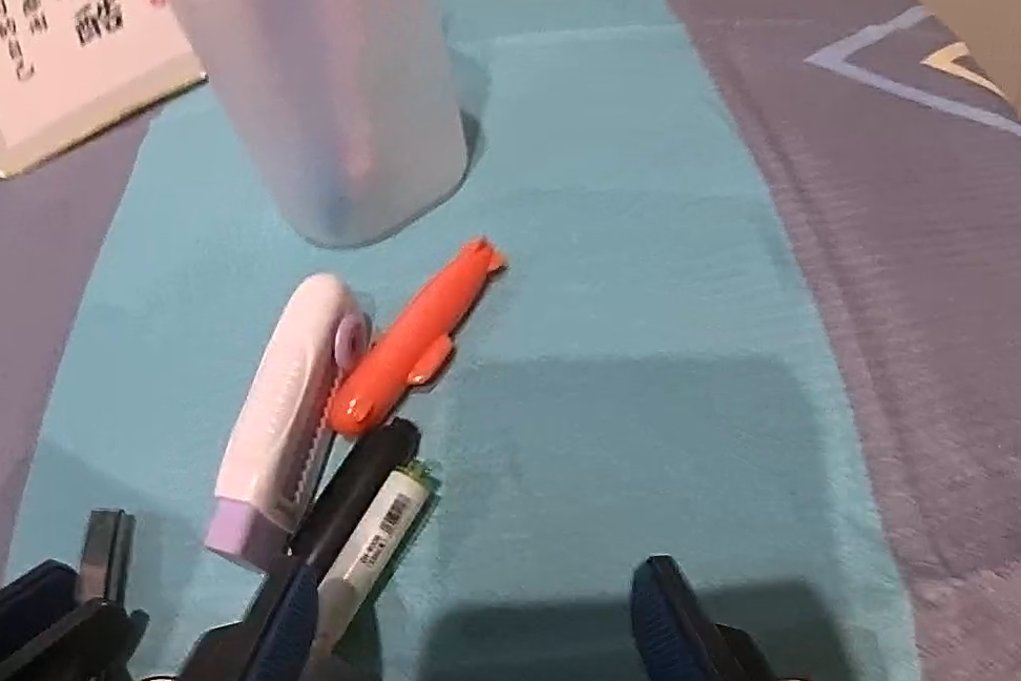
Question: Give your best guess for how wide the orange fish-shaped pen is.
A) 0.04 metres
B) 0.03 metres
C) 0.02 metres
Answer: C)

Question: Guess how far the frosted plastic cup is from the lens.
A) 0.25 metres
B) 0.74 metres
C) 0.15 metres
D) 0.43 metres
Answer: C)

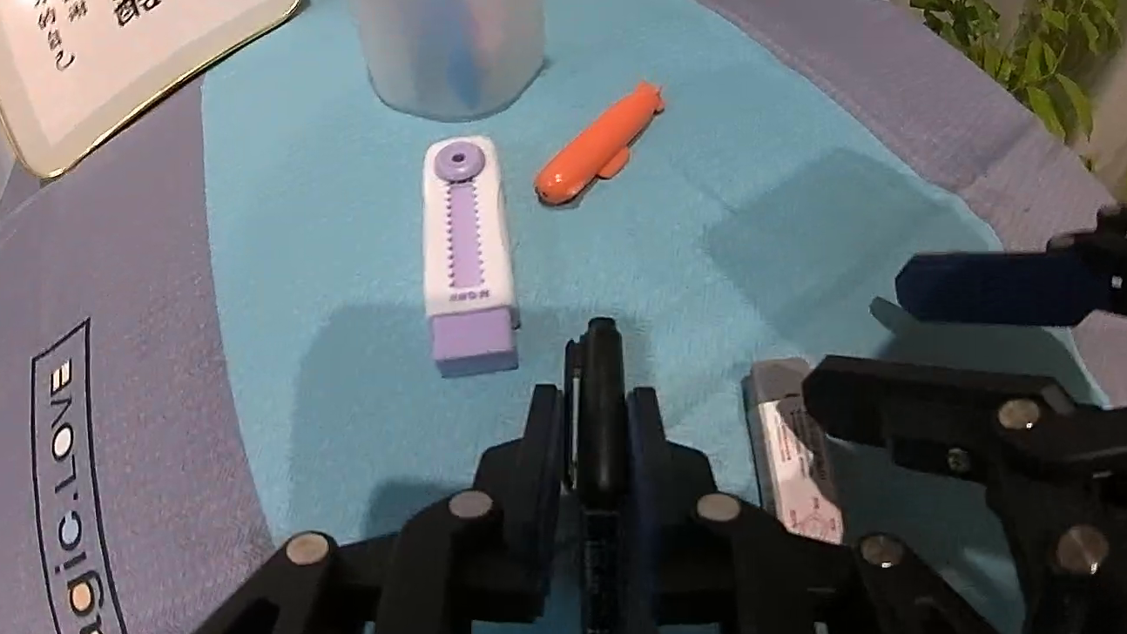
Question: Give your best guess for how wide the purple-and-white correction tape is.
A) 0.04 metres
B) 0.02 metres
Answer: B)

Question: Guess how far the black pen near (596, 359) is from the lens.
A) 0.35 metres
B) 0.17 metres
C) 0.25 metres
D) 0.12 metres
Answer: D)

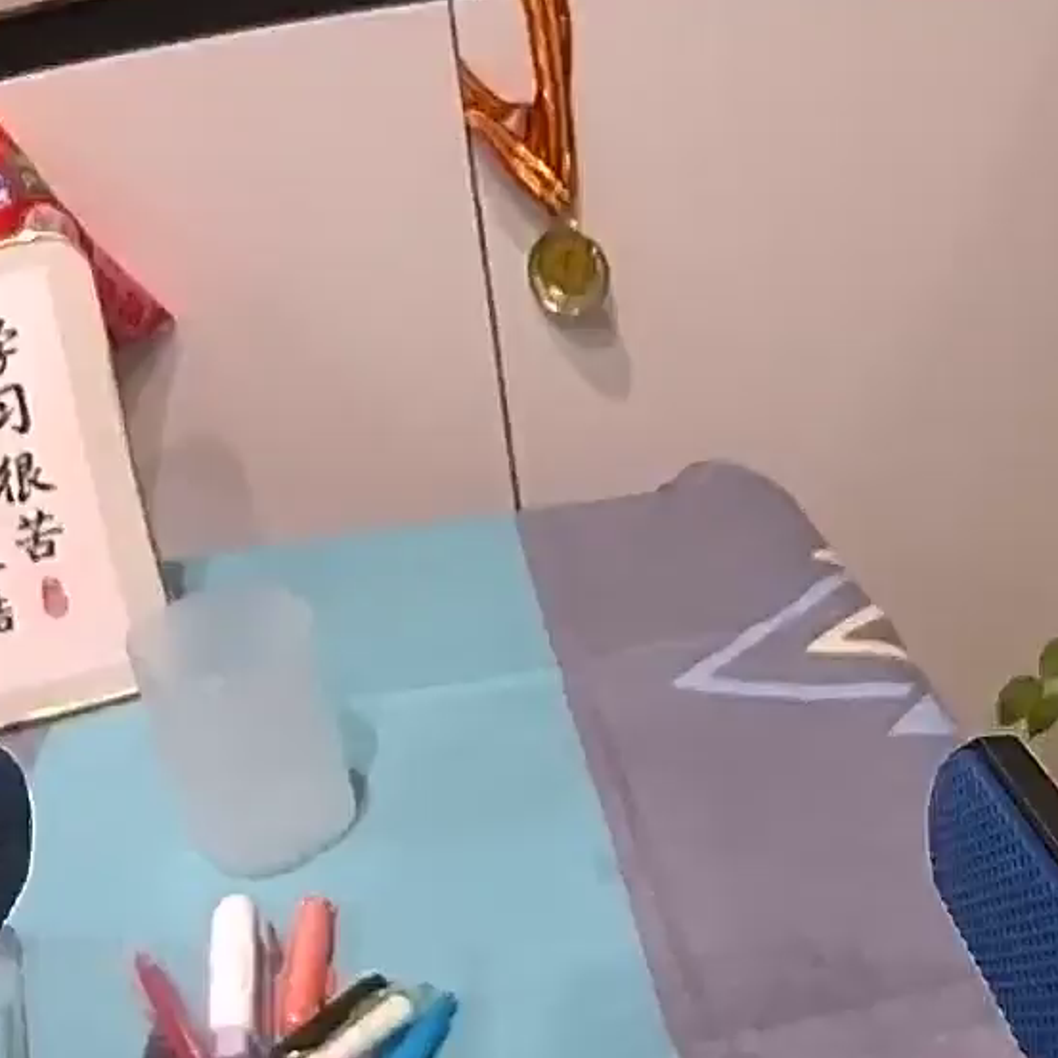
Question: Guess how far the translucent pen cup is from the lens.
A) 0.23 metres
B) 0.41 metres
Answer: B)

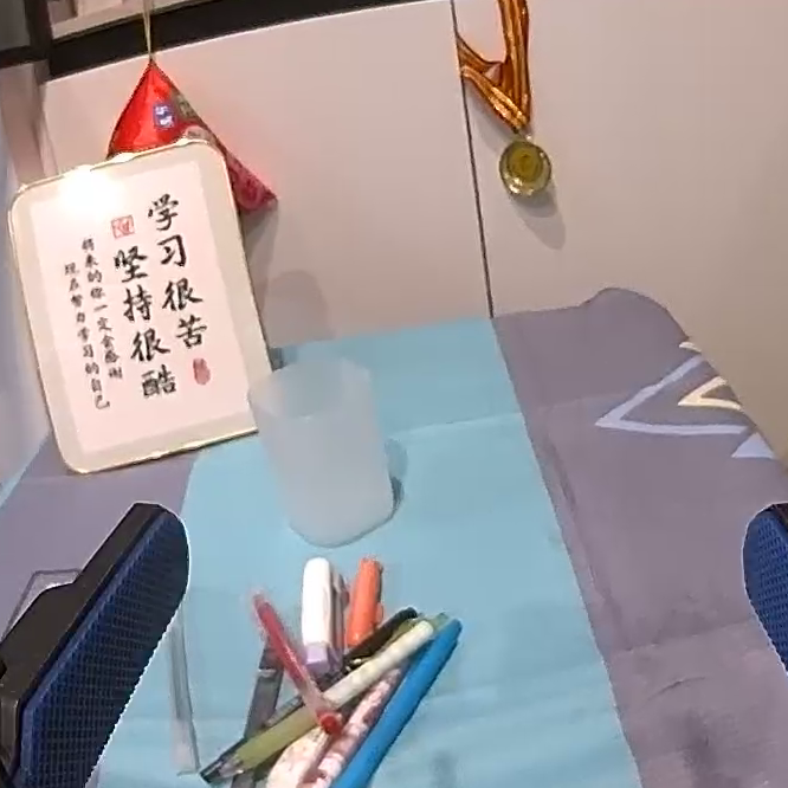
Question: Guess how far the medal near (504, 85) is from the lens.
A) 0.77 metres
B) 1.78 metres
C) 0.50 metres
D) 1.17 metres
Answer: A)

